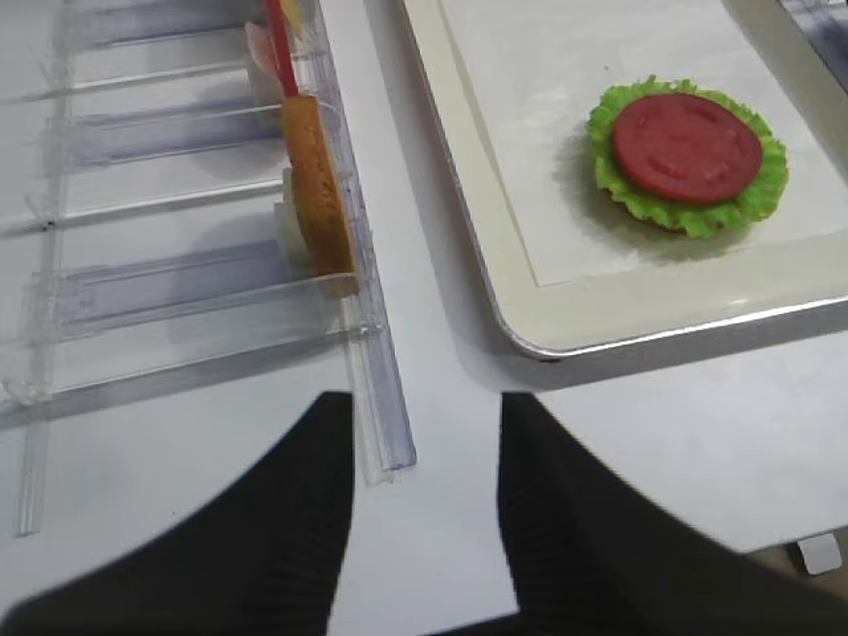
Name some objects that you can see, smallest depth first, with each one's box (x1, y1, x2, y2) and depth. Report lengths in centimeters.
1. brown bread slice: [282, 95, 355, 276], 27.7 cm
2. white tray: [404, 0, 848, 359], 35.8 cm
3. green lettuce slice: [588, 76, 790, 237], 36.2 cm
4. red tomato slice: [615, 93, 763, 204], 37.0 cm
5. clear acrylic rack: [0, 0, 416, 535], 37.3 cm

